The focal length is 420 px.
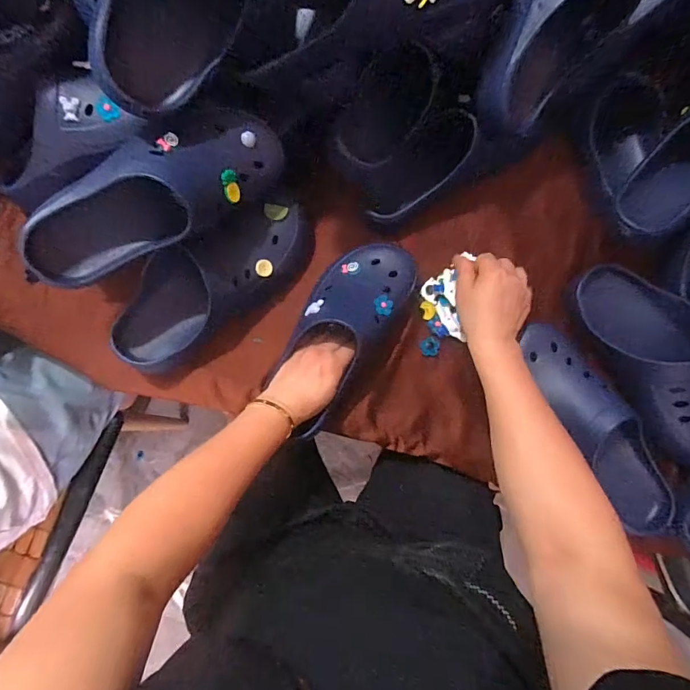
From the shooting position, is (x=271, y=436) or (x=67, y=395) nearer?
(x=271, y=436)

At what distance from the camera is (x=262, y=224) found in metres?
0.512

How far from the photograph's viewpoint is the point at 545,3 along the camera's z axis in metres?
0.423

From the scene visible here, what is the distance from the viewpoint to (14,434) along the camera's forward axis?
0.617 m

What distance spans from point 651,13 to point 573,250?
266 millimetres

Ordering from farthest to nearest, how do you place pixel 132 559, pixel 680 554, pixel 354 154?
1. pixel 680 554
2. pixel 354 154
3. pixel 132 559

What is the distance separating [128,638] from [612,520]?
0.372 meters

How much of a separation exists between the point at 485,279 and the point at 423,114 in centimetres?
22.2

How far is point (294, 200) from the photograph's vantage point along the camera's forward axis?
52.9 cm

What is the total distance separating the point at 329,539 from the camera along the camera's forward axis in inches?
19.46

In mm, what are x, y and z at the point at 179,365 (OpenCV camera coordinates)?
(-207, 25, 526)

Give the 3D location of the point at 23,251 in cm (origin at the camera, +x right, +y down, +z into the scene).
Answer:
(-30.9, -9.0, 40.6)

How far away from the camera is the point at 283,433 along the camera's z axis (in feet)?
1.510

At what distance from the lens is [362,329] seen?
0.487 m

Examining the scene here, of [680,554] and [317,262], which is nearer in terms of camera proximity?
[317,262]

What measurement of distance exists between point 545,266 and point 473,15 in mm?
314

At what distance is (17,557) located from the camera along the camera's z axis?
2.264 ft

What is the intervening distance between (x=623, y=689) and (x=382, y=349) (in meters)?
0.378

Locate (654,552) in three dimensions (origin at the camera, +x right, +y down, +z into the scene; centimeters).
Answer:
(53.2, 35.6, 72.4)

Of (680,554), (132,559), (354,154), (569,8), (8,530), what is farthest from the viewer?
(680,554)

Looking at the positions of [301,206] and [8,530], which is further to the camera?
[8,530]

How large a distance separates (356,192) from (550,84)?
9.86 inches

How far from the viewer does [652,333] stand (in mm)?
548
